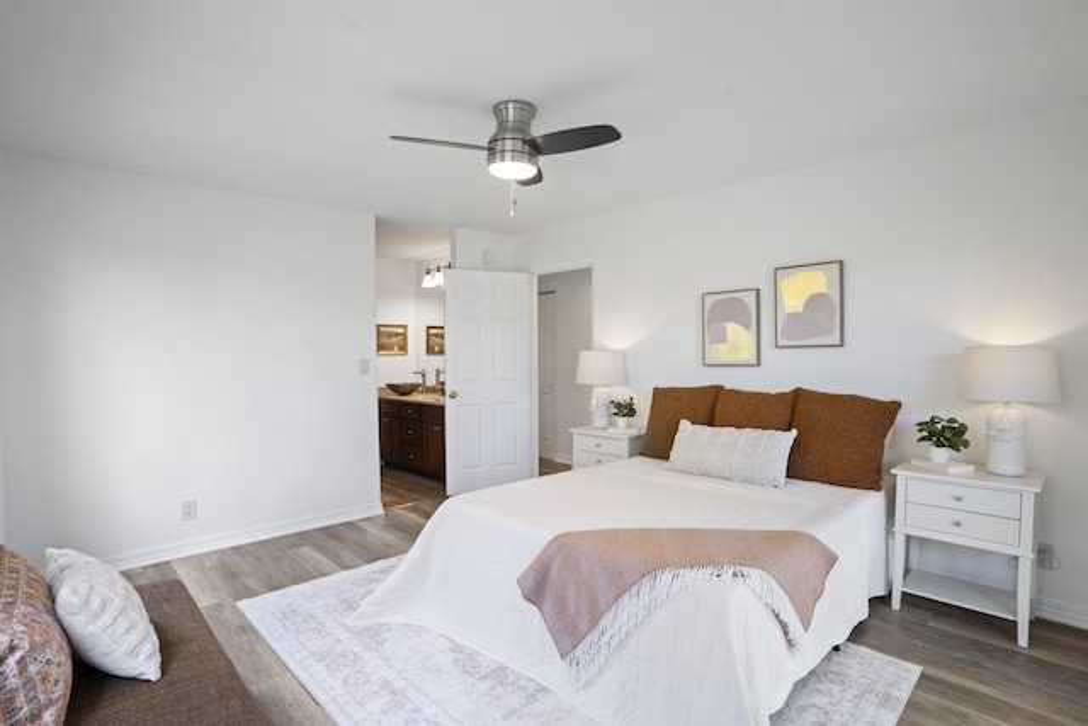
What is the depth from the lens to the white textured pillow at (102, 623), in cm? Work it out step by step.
Edge pixels: (69, 549), (135, 679)
True size across the view ≈ 36.7 cm
Size in the image = sqrt((135 - 69)^2 + (679 - 549)^2) = 146 px
Focal length ≈ 560 px
Depth = focal length * true size / size in the image = 560 * 36.7 / 146 = 140.8 cm
